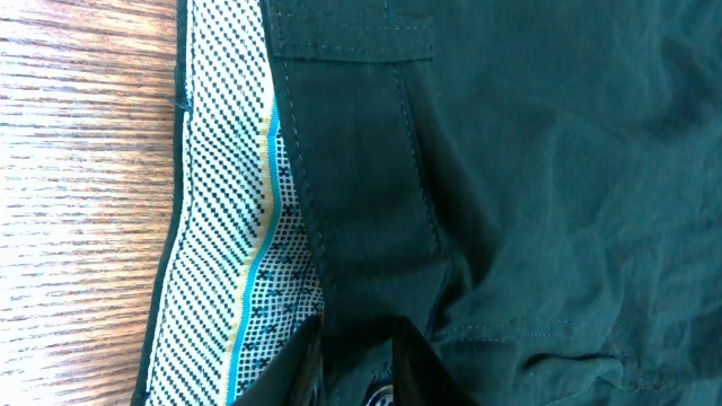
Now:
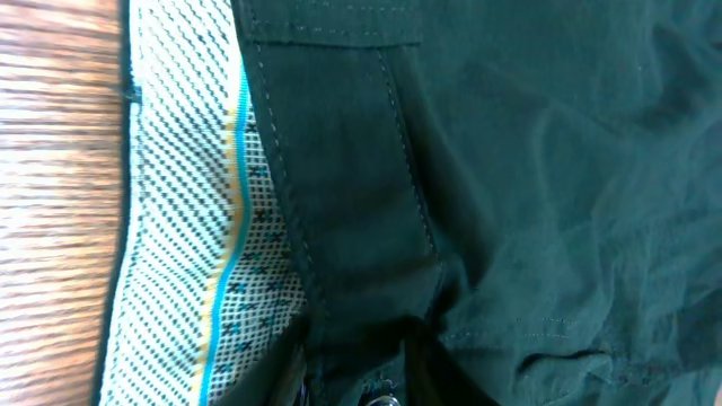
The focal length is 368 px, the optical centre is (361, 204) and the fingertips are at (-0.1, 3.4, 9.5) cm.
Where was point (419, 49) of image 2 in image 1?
[431, 63]
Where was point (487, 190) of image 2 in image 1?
[495, 194]
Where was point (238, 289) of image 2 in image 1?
[267, 276]
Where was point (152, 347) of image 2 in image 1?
[192, 323]
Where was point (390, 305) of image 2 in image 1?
[397, 296]
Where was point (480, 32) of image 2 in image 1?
[489, 47]
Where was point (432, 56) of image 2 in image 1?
[444, 70]
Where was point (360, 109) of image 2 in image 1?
[374, 118]
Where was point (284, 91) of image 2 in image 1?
[306, 101]
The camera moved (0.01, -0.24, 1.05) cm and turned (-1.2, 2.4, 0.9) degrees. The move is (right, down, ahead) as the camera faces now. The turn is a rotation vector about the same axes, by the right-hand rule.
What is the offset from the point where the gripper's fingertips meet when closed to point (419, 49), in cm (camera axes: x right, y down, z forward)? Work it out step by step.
Same point in image 1: (431, 63)
Lens distortion: small
Corrected for the turn = (431, 63) rotated by (1.2, -2.4, -0.9) degrees = (413, 54)
Parallax in x = 413 - 419 = -6 px, too small to triangulate
Depth by eye ≈ 10.2 cm
Right of the camera = (x - centre x) × depth / focal length = (419 - 361) × 10.2 / 368 = 1.6 cm
Down from the camera = (y - centre y) × depth / focal length = (49 - 204) × 10.2 / 368 = -4.3 cm
Offset = (right, down, depth) - fingertips = (1.6, -4.3, 10.2) - (-0.1, 3.4, 9.5) = (1.7, -7.7, 0.7) cm
Between the fingers? no
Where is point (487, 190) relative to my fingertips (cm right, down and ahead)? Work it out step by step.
Same point in image 1: (495, 194)
Lens distortion: small
Corrected for the turn = (495, 194) rotated by (1.2, -2.4, -0.9) degrees = (478, 185)
Parallax in x = 478 - 487 = -9 px, too small to triangulate
Depth by eye ≈ 12.0 cm
Right of the camera = (x - centre x) × depth / focal length = (487 - 361) × 12.0 / 368 = 4.1 cm
Down from the camera = (y - centre y) × depth / focal length = (190 - 204) × 12.0 / 368 = -0.5 cm
Offset = (right, down, depth) - fingertips = (4.1, -0.5, 12.0) - (-0.1, 3.4, 9.5) = (4.2, -3.9, 2.5) cm
Between the fingers? no
